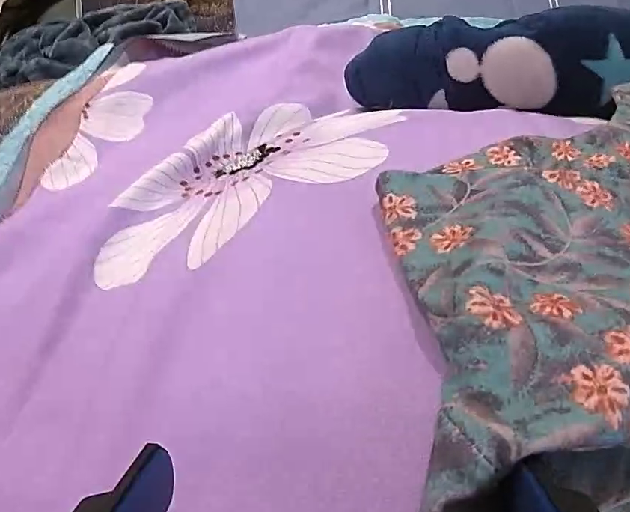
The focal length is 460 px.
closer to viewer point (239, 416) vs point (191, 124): Point (239, 416)
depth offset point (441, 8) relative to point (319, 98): 10.3 inches
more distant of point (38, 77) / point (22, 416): Point (38, 77)
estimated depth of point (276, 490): 4.7 inches
